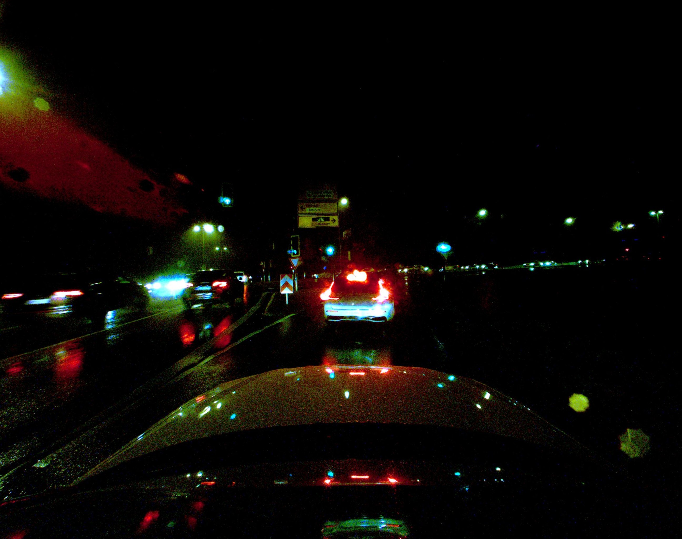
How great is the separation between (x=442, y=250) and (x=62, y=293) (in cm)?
1981

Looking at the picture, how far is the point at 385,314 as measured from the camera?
19.7 ft

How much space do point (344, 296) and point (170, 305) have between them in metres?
6.92

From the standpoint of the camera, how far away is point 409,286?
17.9 m

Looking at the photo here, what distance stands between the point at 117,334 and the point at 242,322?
2887 mm

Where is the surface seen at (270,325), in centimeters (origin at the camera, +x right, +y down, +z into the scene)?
(-205, 154, 691)

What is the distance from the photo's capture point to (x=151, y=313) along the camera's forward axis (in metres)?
9.20

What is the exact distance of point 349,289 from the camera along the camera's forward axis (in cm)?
617

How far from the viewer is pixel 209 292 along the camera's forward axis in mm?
9664

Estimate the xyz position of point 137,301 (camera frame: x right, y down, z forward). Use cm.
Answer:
(-836, 132, 1023)

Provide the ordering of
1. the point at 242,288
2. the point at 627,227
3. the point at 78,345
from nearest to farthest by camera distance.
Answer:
the point at 78,345 → the point at 242,288 → the point at 627,227

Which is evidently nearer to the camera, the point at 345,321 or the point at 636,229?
the point at 345,321

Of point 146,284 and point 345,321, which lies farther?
point 146,284

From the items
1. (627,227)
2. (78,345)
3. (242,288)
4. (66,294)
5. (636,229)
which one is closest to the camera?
(78,345)

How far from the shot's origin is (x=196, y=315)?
9.04m

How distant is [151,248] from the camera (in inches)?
1478

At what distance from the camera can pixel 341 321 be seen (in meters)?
6.03

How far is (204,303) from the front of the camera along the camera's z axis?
9507 mm

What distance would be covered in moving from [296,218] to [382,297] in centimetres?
1063

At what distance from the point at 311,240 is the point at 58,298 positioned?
54804 millimetres

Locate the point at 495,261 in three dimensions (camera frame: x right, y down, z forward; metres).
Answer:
(46.36, -2.08, 79.22)

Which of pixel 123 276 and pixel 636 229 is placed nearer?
pixel 123 276

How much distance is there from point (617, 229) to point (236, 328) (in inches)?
1328
